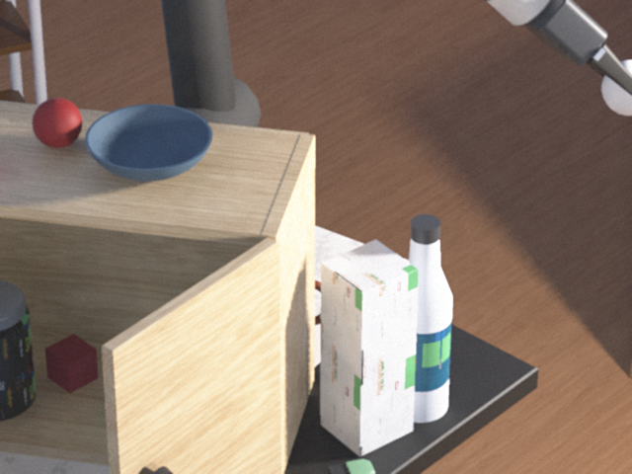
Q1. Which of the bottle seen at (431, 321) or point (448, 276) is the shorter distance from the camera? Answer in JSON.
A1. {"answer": "bottle seen at (431, 321)"}

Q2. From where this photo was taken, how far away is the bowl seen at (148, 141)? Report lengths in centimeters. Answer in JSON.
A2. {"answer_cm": 222}

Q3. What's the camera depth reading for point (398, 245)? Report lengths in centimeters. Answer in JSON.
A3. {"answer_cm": 404}

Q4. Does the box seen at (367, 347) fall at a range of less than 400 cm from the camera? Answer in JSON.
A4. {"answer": true}

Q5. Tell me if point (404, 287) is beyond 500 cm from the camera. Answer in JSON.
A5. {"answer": false}

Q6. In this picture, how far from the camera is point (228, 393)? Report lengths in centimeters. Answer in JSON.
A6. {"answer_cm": 211}

